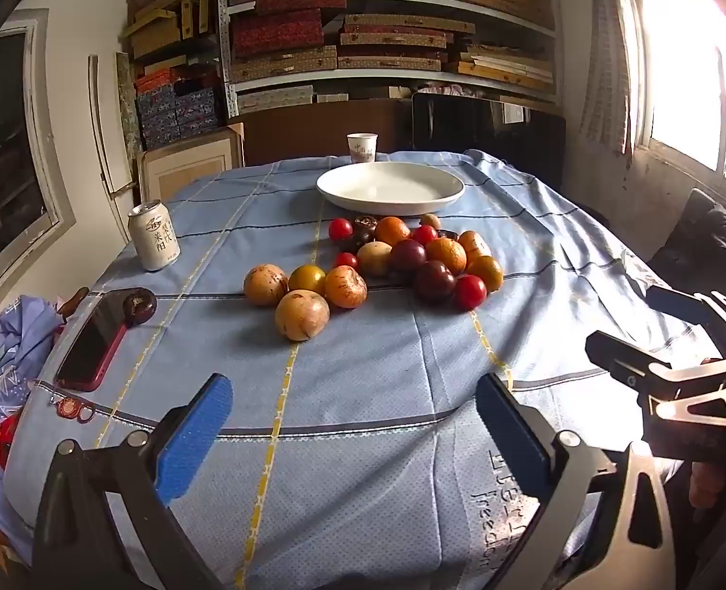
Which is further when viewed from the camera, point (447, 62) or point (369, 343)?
point (447, 62)

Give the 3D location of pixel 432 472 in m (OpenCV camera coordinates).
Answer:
(0.038, 0.095, 0.135)

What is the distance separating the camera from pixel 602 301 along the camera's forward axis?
26.8 cm

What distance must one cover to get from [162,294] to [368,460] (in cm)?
30.8

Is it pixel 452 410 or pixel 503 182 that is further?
pixel 503 182

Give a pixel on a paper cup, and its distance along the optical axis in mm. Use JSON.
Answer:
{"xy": [363, 147], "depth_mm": 628}

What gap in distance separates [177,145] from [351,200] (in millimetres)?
1410

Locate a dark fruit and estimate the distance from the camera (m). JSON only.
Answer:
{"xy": [139, 303], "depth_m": 0.259}

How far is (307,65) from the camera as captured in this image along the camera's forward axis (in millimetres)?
1104

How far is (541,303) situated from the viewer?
257mm

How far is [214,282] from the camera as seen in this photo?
0.319 metres

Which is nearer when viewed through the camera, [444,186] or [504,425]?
[504,425]

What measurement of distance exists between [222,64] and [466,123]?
1.281 metres

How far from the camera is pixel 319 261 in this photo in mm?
347

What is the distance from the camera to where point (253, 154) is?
1.322 metres

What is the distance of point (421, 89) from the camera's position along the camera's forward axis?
128.9 centimetres

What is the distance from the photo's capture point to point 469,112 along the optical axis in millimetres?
1222

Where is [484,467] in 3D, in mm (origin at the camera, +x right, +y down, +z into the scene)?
(69, 96, 136)

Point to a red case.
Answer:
[95,343]

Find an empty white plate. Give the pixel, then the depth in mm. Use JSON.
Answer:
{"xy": [389, 188], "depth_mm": 538}

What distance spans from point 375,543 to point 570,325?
0.841ft
